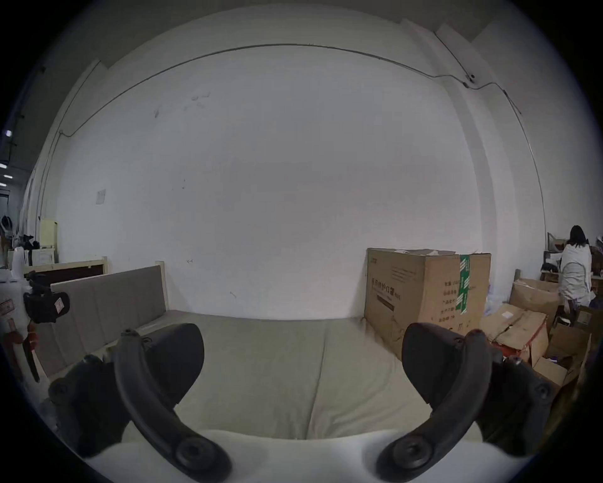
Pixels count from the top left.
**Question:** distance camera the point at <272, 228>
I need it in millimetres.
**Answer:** Looks like 1157 mm.

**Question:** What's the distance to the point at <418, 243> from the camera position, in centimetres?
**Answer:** The depth is 121.1 cm.

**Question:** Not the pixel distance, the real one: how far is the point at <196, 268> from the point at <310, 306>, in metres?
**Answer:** I'd say 0.852 m.

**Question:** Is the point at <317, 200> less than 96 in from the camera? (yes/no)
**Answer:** yes

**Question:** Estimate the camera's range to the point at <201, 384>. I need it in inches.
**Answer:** 18.0 in from the camera.

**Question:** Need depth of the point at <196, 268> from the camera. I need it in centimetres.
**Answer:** Looks like 113.1 cm.

